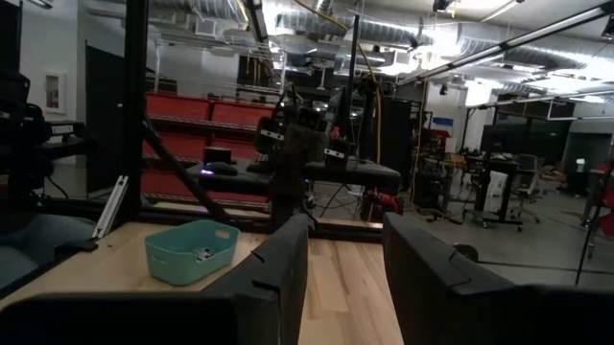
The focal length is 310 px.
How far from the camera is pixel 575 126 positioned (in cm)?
491.1

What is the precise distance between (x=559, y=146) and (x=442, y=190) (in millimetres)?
2190

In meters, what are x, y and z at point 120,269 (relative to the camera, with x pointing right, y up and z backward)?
(-0.311, -0.157, -0.507)

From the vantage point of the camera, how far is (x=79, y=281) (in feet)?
1.516

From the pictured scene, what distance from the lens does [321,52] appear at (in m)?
4.737

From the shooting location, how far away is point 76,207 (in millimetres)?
725

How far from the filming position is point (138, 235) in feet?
2.150

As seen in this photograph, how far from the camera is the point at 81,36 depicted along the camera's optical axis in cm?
380.1

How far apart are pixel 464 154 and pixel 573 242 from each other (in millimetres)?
1693

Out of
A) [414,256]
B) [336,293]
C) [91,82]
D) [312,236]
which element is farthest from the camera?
[91,82]

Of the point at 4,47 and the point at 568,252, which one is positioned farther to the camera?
the point at 568,252

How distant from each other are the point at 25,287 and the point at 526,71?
620.9 cm

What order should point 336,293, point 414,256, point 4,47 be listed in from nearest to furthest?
point 414,256 → point 336,293 → point 4,47

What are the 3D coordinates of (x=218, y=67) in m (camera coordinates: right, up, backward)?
(-1.368, 1.586, -4.623)

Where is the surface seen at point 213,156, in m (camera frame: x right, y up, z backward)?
(-0.359, 0.065, -1.156)

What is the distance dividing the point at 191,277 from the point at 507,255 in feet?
11.569

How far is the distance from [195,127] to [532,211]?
507.1 cm

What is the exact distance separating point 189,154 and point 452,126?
4211 mm

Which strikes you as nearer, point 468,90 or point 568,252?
point 568,252

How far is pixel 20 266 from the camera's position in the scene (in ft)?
1.587

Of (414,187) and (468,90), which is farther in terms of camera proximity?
(468,90)

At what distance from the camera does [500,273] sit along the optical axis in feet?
9.035

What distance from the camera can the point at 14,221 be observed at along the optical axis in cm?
65.6
